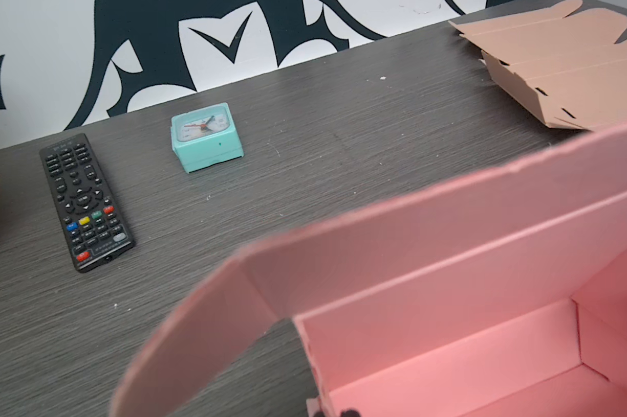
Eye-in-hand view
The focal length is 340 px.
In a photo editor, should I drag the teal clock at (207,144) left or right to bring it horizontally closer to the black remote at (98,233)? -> Left.
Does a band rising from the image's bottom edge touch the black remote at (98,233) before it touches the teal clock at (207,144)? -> Yes.
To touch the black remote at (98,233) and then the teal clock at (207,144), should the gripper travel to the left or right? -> Right.
